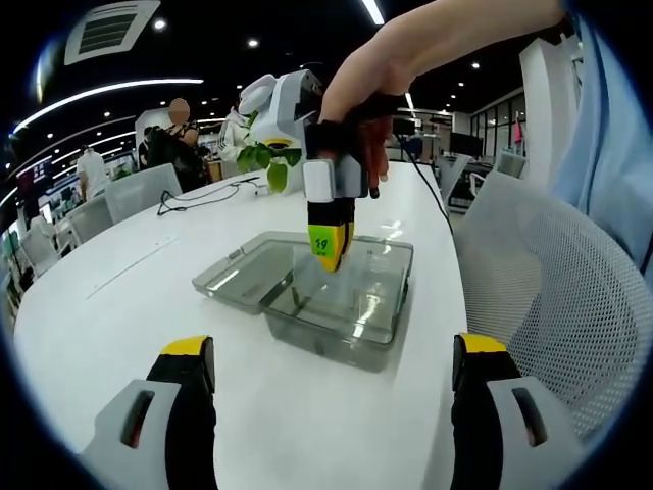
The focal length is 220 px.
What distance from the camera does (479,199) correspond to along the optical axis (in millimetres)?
339

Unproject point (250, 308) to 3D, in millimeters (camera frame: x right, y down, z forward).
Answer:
(-75, 60, 183)

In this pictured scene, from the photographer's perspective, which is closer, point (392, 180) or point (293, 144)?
point (293, 144)

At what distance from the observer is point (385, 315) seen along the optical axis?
21.7cm

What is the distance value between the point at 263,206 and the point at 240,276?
382mm

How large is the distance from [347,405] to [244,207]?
0.585 m

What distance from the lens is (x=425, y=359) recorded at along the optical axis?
0.533ft

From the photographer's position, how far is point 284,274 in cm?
24.5

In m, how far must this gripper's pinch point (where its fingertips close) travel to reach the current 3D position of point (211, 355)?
0.072

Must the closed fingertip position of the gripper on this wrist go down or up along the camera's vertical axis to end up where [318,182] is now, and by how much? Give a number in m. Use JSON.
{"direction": "up", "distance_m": 0.102}

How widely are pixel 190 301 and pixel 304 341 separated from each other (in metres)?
0.172

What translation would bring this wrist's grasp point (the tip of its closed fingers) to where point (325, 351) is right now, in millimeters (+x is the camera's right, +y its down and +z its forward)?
(-9, 37, 60)

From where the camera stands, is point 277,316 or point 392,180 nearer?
point 277,316

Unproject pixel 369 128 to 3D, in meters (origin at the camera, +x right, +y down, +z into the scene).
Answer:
(0.036, -0.111, 0.184)

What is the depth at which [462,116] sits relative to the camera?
457.3 cm

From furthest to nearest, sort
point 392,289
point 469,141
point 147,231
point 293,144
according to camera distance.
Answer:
1. point 469,141
2. point 147,231
3. point 392,289
4. point 293,144

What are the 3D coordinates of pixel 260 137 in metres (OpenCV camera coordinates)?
(-0.066, -0.099, 0.175)

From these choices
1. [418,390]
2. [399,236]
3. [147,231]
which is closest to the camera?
[418,390]

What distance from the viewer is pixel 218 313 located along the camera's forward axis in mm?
218

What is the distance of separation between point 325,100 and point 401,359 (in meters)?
0.224

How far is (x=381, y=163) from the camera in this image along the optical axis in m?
0.194

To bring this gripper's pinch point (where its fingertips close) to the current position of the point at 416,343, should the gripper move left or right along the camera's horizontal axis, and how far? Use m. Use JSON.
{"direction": "right", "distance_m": 0.078}

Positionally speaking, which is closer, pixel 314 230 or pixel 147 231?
pixel 314 230

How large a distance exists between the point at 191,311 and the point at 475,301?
37.1 cm

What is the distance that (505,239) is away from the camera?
24.1 cm

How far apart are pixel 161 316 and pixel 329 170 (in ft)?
0.869

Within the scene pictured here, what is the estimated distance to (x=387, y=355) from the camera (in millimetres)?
172
